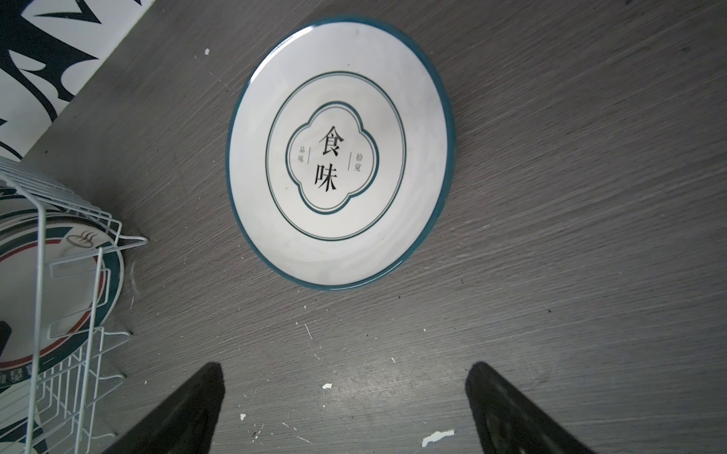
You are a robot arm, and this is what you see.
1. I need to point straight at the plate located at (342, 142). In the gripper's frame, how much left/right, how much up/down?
The gripper should go 10 mm left and 51 mm up.
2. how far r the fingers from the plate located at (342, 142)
Close to 179 mm.
